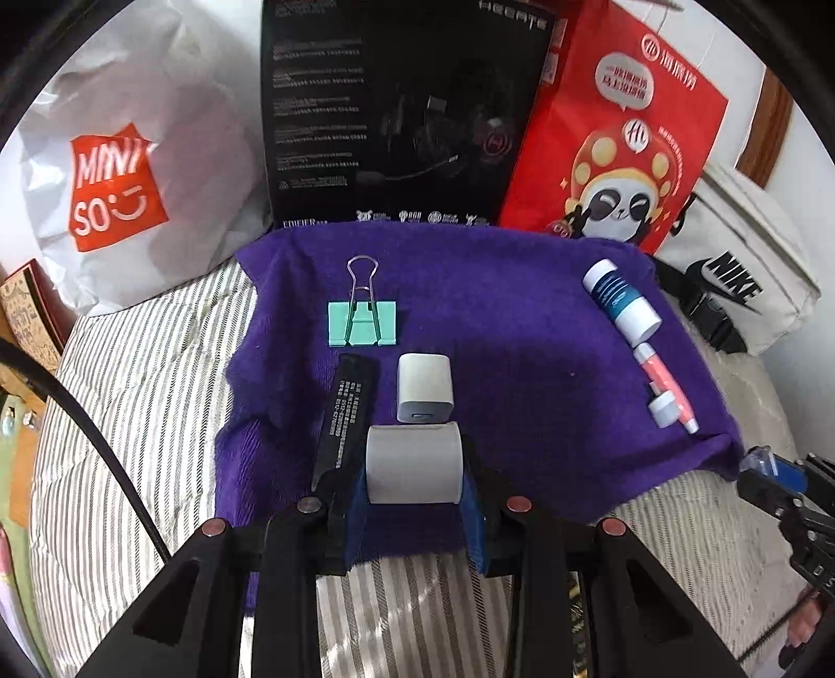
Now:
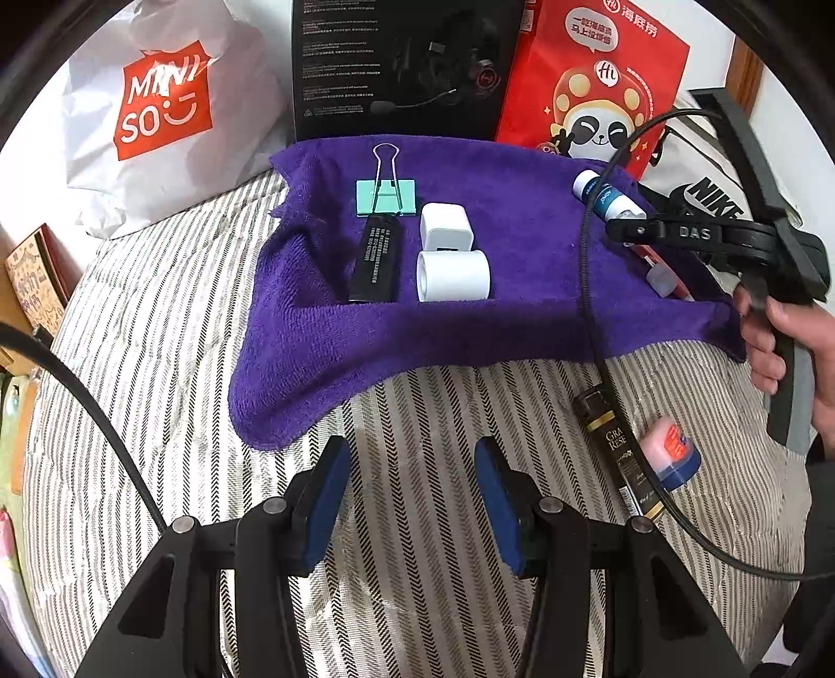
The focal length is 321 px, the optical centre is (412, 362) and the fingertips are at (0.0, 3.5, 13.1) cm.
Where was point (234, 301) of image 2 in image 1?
[203, 451]
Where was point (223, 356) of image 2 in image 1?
[197, 517]
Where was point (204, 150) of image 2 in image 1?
[167, 239]
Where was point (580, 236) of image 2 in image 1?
[584, 355]
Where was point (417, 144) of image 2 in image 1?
[407, 236]
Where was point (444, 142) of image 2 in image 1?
[439, 232]
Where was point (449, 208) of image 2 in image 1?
[429, 362]
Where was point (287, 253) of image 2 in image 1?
[243, 442]
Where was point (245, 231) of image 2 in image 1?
[213, 345]
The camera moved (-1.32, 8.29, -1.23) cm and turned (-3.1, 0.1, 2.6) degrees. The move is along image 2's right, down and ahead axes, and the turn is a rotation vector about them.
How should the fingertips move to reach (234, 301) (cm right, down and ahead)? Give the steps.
Match in image 1: (203, 451)
Lens distortion: too large to triangulate
Estimated depth ≈ 16.5 cm
Right of the camera ≈ -10.4 cm
Down from the camera ≈ -3.5 cm
Offset = (right, down, depth) - fingertips = (-10.4, -3.5, 16.5) - (0.0, 3.5, 13.1) = (-10.4, -7.0, 3.4) cm
Would the fingertips close on that exact spot? no
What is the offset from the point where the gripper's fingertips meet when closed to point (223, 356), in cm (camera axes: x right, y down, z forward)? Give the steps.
Match in image 1: (197, 517)
Lens distortion: too large to triangulate
Estimated depth ≈ 14.5 cm
Right of the camera ≈ -9.8 cm
Down from the camera ≈ -0.3 cm
Offset = (right, down, depth) - fingertips = (-9.8, -0.3, 14.5) - (0.0, 3.5, 13.1) = (-9.8, -3.8, 1.4) cm
Would the fingertips close on that exact spot? no
